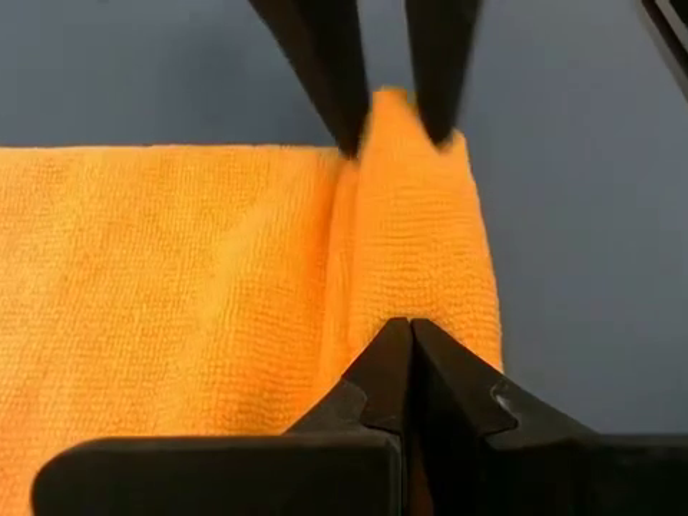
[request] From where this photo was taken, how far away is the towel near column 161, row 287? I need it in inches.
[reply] 4.6 inches, roughly.
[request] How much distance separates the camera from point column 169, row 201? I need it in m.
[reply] Around 0.133 metres.
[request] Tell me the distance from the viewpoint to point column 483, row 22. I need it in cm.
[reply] 19.1 centimetres or so.
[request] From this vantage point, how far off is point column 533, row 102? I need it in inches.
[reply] It's 6.5 inches away.
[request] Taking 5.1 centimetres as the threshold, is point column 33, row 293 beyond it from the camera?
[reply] Yes
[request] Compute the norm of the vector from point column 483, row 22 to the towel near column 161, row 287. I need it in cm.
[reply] Estimated: 16.6 centimetres.
